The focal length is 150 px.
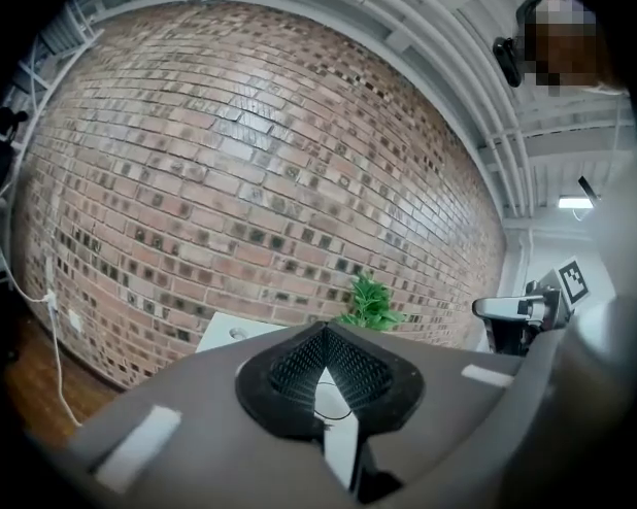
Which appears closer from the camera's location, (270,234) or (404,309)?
(270,234)

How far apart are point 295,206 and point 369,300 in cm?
39.8

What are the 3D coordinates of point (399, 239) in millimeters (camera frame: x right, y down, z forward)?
(380, -69, 678)

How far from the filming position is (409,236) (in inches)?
27.57

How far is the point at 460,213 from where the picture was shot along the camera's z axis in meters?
0.88

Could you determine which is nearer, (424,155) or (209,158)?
(209,158)

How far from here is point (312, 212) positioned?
523 mm

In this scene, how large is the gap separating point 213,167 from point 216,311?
46.6cm

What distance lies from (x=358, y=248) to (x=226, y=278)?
19.19 inches

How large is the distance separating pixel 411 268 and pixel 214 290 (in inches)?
34.25

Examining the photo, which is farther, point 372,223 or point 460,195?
point 460,195

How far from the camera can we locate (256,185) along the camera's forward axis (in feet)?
1.47

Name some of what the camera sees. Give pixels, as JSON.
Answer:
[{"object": "cup", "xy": [329, 410]}]

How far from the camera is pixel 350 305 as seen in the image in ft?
2.07

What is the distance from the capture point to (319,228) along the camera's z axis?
539 mm

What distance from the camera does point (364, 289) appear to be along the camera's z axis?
530 mm

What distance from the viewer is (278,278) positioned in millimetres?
515

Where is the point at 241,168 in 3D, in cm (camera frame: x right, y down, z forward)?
(-24.3, -27.0, 42.4)
